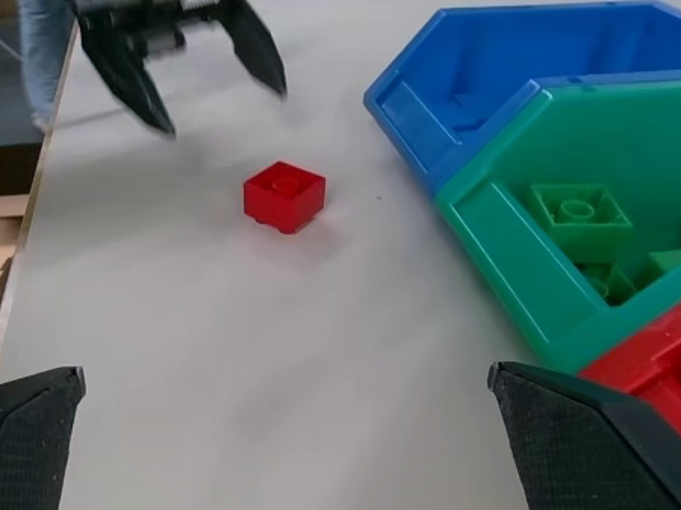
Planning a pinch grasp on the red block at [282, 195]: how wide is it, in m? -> roughly 0.039 m
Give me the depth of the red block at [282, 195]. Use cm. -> roughly 29.2 cm
